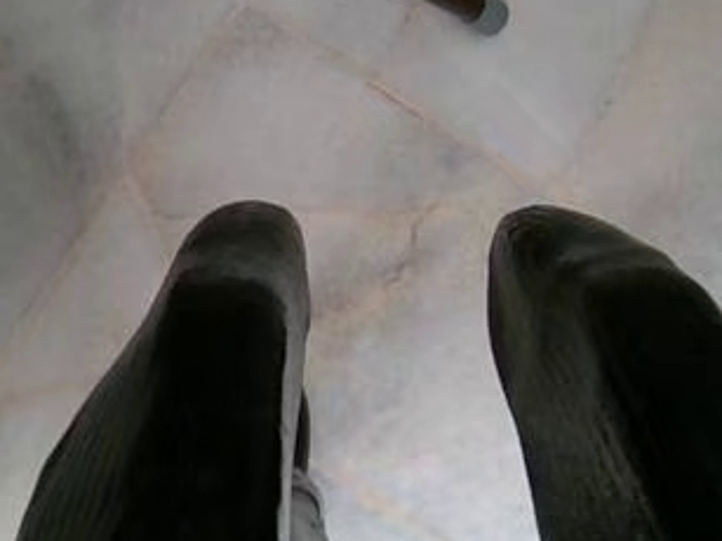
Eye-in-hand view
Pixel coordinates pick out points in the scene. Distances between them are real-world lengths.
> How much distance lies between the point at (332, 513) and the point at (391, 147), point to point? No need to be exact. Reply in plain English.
Somewhere around 252 mm.
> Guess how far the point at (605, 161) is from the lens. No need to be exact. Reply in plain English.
673 mm from the camera.
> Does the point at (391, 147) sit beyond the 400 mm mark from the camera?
yep
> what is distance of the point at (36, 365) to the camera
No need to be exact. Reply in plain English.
643 mm from the camera.
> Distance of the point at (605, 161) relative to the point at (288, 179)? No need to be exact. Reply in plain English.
Approximately 221 mm.
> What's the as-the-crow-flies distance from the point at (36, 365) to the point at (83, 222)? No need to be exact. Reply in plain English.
It comes to 103 mm.
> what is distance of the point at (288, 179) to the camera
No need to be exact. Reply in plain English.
The camera is 658 mm from the point at (288, 179).
